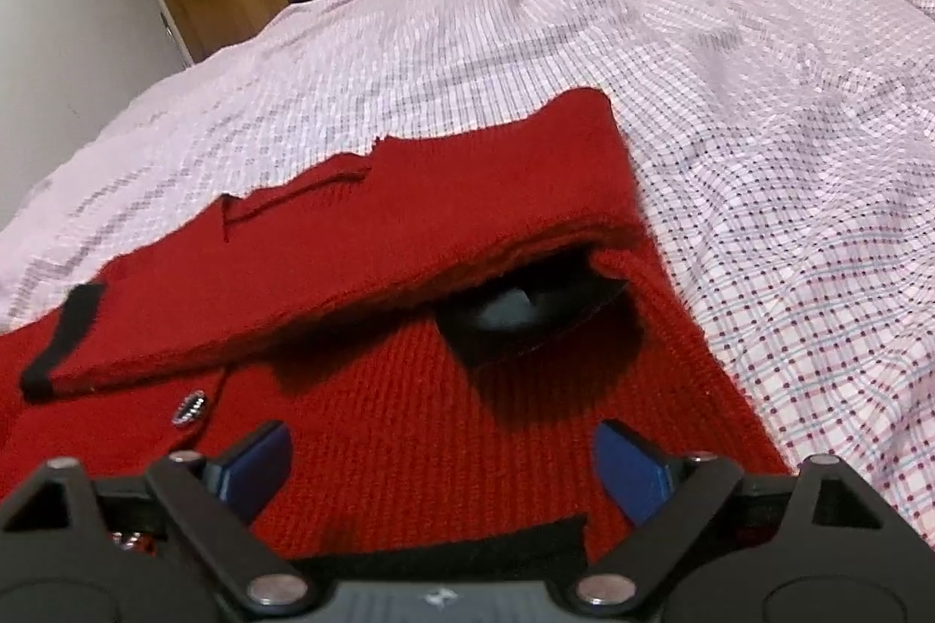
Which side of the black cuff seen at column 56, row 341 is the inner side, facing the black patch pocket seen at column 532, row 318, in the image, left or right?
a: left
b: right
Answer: b
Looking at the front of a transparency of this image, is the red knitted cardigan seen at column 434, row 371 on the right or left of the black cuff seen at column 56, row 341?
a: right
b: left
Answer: a
